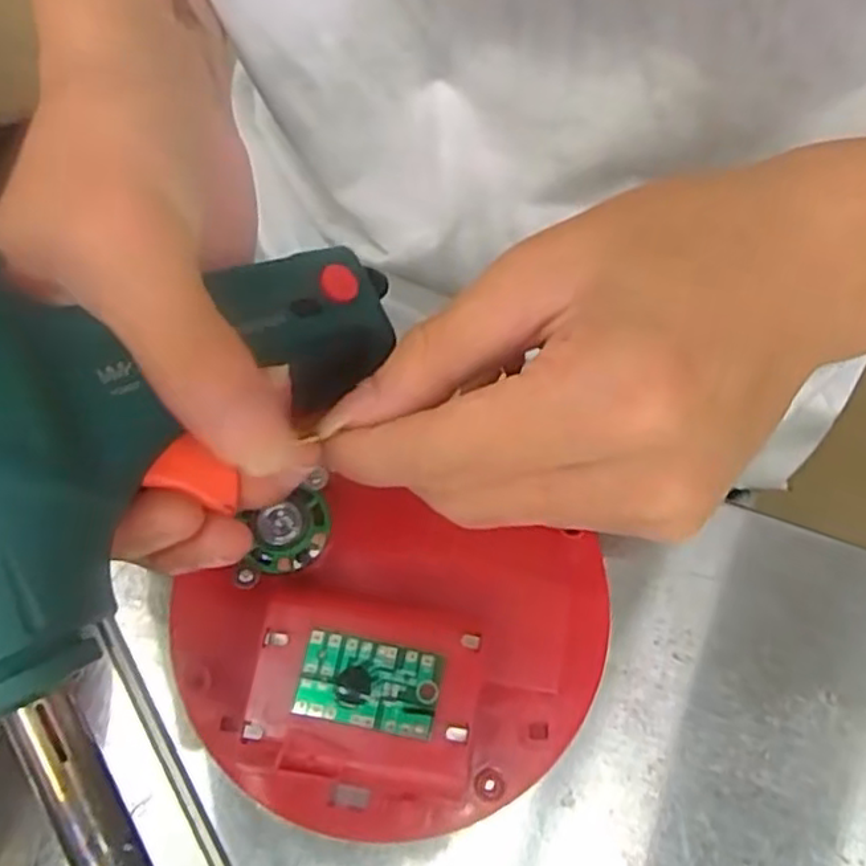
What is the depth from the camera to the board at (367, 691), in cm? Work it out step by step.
Opposite edges: (299, 670), (438, 698)
Physical span across the line of sight ≈ 3.6 cm
Apparent span = √((438 − 299)² + (698 − 670)²) = 142 px
Focal length ≈ 800 px
Depth = focal length × physical span / apparent span = 800 × 3.6 / 142 = 20.3 cm
